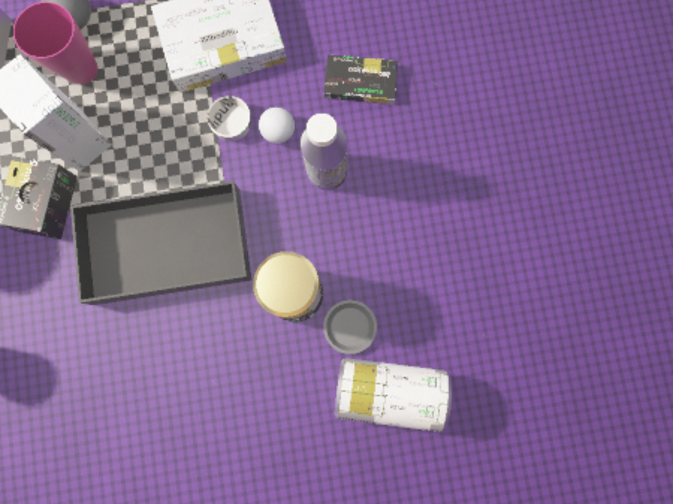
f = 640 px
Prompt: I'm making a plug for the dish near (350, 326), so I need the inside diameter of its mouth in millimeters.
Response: 55 millimetres

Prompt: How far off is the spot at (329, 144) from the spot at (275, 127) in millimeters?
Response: 133 millimetres

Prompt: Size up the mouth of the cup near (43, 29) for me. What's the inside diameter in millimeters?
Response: 65 millimetres

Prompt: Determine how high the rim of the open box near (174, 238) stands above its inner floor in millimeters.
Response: 38 millimetres

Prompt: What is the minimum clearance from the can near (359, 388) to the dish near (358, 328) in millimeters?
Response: 11 millimetres

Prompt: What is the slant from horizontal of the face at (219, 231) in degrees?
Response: 0 degrees

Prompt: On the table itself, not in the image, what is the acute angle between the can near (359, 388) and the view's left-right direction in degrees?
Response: 7 degrees

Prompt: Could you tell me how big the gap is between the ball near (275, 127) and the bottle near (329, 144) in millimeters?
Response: 33 millimetres

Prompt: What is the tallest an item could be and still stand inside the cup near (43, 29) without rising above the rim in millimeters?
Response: 92 millimetres

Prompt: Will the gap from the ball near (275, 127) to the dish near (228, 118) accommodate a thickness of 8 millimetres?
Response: Yes

